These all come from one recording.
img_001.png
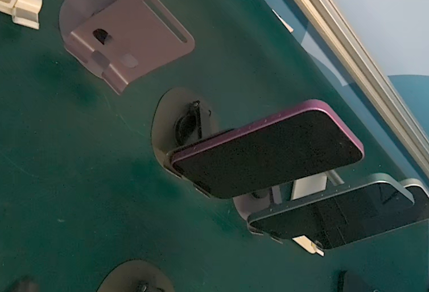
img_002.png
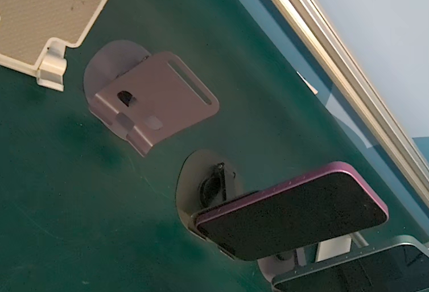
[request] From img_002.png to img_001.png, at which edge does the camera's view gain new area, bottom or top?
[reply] bottom
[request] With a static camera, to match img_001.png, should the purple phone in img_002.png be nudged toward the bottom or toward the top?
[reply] toward the top
